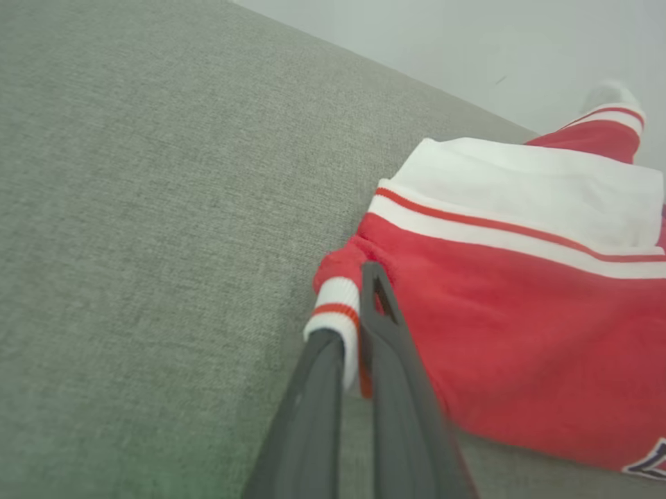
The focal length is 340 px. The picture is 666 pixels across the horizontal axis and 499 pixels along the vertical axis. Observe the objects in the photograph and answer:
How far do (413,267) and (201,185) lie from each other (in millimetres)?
98

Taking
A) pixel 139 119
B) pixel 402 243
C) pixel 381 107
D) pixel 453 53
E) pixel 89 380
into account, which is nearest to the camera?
pixel 89 380

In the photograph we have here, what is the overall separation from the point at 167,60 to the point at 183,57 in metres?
0.01

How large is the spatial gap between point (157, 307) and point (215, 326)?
0.066 feet

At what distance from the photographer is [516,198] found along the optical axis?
149 millimetres

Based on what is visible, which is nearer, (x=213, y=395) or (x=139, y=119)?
(x=213, y=395)

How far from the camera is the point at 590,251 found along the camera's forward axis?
15.0 cm

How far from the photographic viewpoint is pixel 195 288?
0.12 meters

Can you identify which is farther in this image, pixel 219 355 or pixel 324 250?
pixel 324 250

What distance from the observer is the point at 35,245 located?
11.7 centimetres

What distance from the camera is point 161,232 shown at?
13.2 cm

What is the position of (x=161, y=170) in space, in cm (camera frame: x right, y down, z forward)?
(-7.3, -3.4, 14.9)

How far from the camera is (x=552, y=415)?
0.12m

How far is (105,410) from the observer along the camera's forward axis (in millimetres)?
98

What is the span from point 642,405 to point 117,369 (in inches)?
7.69

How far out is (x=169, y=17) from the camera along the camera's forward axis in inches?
9.57

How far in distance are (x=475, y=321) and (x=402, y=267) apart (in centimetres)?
3.4

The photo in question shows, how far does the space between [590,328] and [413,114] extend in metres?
0.20

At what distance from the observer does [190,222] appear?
0.14 meters

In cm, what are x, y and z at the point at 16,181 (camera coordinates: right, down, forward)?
(-11.8, -2.6, 12.8)

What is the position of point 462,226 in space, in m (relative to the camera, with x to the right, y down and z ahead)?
(0.054, -0.010, 0.137)

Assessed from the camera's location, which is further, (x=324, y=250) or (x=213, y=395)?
(x=324, y=250)

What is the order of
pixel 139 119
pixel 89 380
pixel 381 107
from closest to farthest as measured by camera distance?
1. pixel 89 380
2. pixel 139 119
3. pixel 381 107
